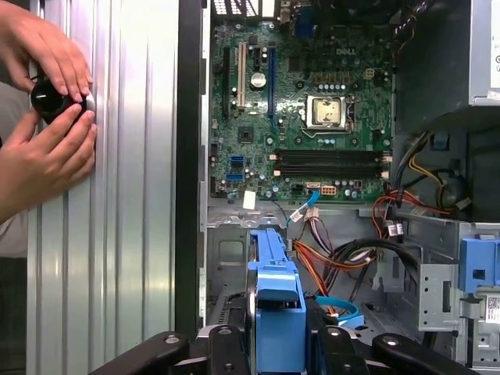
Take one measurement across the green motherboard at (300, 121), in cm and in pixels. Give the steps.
True size ≈ 22.1 cm
Opposite edges: (298, 201), (303, 38)
Size in pixels = √((303 - 298)² + (201 - 38)²) = 163 px
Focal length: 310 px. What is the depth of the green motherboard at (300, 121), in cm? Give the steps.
Depth = focal length · true size / size in pixels = 310 · 22.1 / 163 = 42.0 cm
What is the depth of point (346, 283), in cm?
42.8
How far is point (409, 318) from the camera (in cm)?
35.9
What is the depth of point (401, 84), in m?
0.408
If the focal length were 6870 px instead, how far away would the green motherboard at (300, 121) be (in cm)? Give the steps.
Depth = focal length · true size / size in pixels = 6870 · 22.1 / 163 = 931.5 cm
